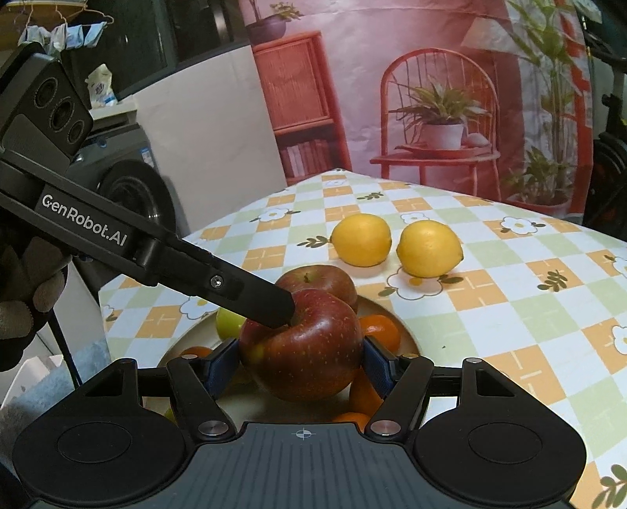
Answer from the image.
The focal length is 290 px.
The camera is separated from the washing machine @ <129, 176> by 98 cm.
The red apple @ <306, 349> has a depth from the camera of 12 cm.
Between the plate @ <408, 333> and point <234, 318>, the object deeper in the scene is point <234, 318>.
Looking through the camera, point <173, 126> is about 109 cm away.
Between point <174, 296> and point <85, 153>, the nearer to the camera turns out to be point <174, 296>.
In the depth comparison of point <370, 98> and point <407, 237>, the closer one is point <407, 237>.
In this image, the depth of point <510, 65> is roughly 56 cm.
